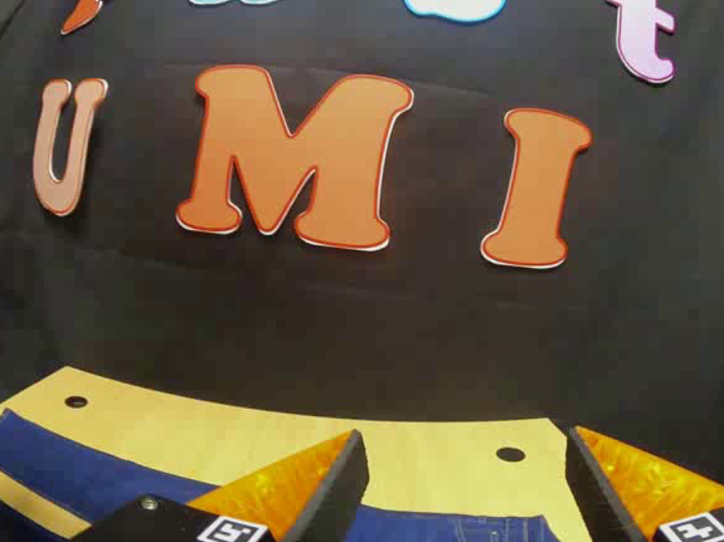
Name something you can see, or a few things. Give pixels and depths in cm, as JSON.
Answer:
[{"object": "wooden table", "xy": [432, 457], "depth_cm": 72.2}]

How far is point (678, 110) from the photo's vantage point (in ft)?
1.915

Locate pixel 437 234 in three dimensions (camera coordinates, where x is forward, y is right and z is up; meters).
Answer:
(0.660, 0.121, 0.068)

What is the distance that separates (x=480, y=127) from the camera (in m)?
0.610

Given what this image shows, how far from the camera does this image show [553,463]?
26.09 inches

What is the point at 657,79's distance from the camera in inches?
22.49

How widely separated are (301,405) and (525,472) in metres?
0.451

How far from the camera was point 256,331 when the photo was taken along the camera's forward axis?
2.326 ft

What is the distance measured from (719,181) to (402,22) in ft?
2.387

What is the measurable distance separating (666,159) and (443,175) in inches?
17.76

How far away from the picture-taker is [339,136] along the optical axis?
1.999ft

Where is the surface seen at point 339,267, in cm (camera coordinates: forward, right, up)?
(67.8, -3.7, 0.8)

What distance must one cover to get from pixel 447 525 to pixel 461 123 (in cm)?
70.9

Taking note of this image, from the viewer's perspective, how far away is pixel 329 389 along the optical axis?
2.439ft

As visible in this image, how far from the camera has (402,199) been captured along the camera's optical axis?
644 millimetres
